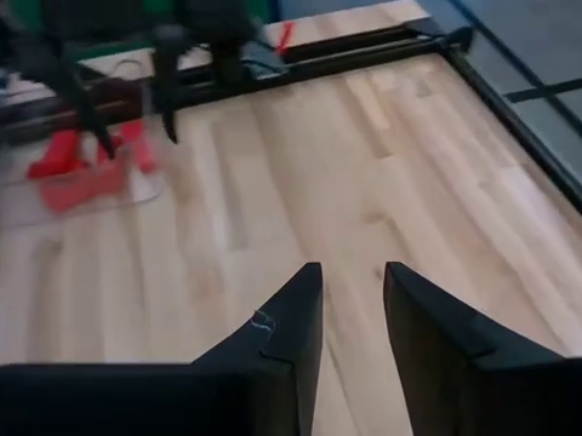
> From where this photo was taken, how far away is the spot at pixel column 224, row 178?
Around 548 millimeters.
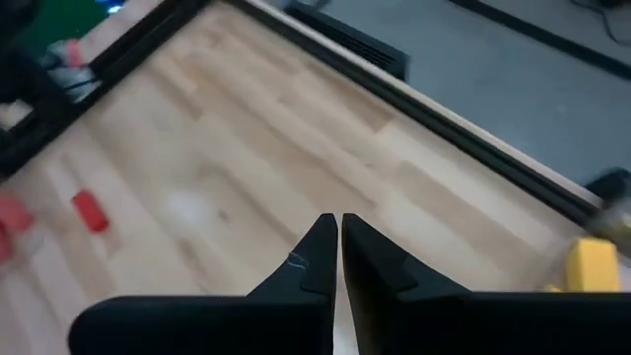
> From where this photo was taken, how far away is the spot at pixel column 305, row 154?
Around 461 millimeters.
